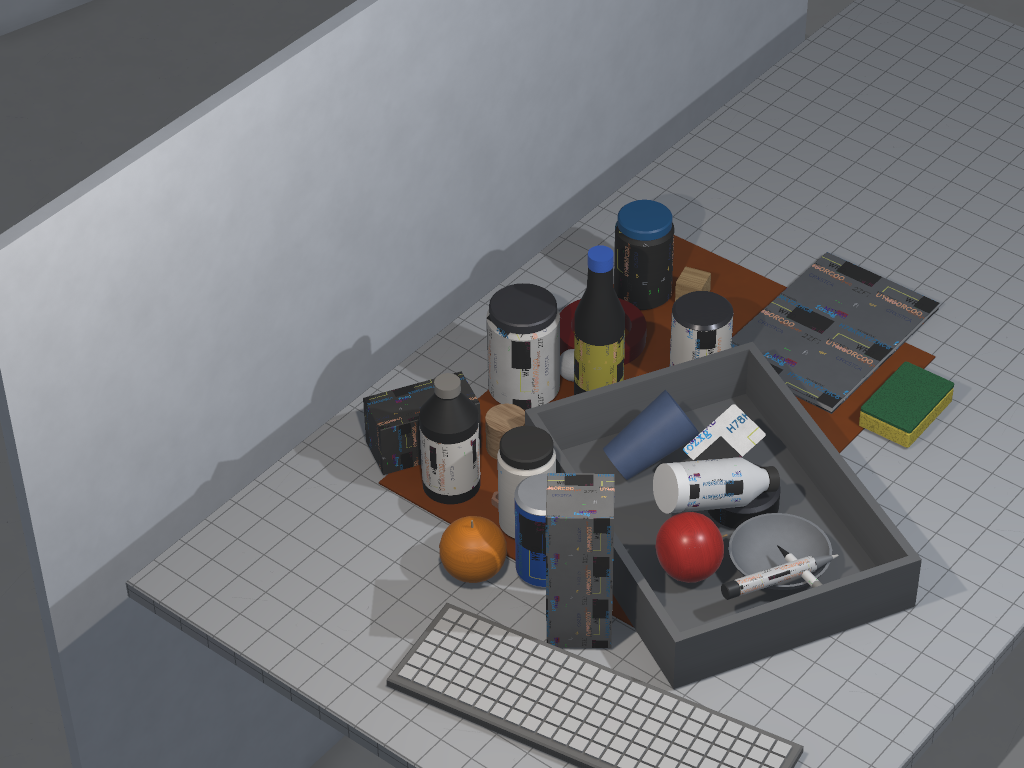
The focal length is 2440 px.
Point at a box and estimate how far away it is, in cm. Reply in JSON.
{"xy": [579, 559], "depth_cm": 259.0}
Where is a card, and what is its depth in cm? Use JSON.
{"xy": [725, 437], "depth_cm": 284.3}
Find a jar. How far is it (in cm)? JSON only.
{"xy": [523, 345], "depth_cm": 289.8}
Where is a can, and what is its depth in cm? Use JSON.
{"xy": [700, 326], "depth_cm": 291.7}
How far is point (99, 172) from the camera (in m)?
2.684
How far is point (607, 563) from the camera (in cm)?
259.2
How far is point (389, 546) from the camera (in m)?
2.807
